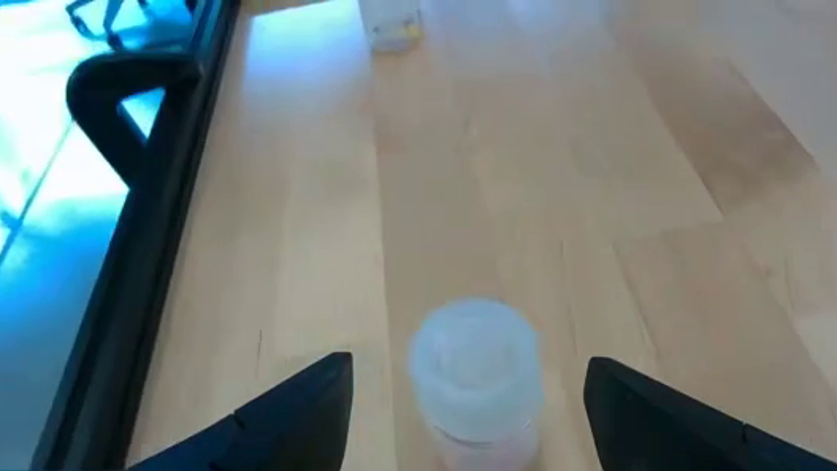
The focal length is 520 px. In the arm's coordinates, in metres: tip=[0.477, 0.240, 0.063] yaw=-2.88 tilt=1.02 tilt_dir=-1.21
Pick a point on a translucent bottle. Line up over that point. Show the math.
Translucent bottle: at (474, 362)
Where the gripper would land: (476, 399)
Error right in the picture ≈ 0.000 m
Error up in the picture ≈ 0.007 m
Picture right, in the arm's axes = (cos(yaw), sin(yaw)) = (cos(-2.88), sin(-2.88)) = (-0.966, -0.259)
Picture up, in the arm's axes = (-sin(yaw), cos(yaw)) = (0.259, -0.966)
Move = error right × picture right + error up × picture up = 0.000 × (-0.966, -0.259) + 0.007 × (0.259, -0.966) = (0.002, -0.007) m
New position = tip + move = (0.477, 0.240) + (0.002, -0.007) = (0.479, 0.233) m
Length of the move = √(0.002² + (-0.007)²) = 0.007 m
Lined up before the move (within 0.02 m)? 0.007 < 0.02, so yes
